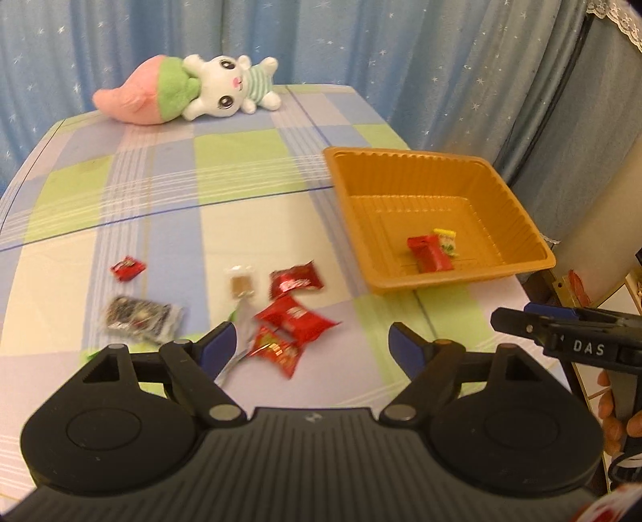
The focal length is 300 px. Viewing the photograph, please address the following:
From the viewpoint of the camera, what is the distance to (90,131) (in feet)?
1.519

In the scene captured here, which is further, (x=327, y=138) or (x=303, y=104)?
(x=303, y=104)

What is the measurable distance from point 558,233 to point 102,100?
1.652m

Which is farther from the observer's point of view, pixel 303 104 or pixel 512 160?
pixel 512 160

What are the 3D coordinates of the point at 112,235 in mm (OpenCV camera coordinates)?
(-254, -25, 319)

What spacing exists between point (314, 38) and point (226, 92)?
33.3 centimetres

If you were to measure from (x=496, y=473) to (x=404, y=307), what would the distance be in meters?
0.279

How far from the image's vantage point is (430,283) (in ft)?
0.819

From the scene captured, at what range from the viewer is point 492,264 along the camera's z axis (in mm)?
359

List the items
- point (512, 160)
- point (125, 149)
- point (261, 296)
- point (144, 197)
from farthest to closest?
1. point (512, 160)
2. point (125, 149)
3. point (144, 197)
4. point (261, 296)

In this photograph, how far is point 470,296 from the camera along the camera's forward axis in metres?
0.324

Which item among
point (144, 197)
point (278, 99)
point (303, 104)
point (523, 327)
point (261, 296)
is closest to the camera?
point (523, 327)

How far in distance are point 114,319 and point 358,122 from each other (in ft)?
1.751

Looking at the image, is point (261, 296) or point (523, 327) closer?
point (523, 327)

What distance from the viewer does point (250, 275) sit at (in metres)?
0.311

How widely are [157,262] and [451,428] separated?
32.7cm

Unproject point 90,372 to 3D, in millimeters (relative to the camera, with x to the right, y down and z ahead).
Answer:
(-67, 35, 67)

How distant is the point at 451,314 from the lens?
30.6 cm

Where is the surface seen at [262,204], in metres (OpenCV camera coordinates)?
(-0.065, -0.064, 0.377)

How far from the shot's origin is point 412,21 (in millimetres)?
645

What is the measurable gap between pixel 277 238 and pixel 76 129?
1.869 feet

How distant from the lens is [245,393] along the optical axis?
0.236 meters

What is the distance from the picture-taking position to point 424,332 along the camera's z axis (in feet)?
0.956
